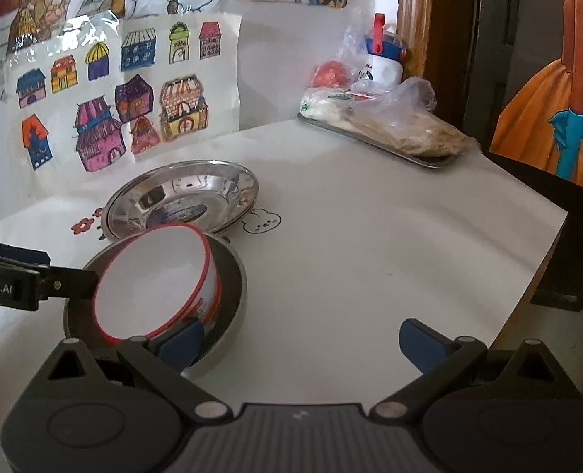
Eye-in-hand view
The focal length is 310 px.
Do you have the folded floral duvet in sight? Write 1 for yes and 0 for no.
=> 0
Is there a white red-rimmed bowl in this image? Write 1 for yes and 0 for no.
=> 1
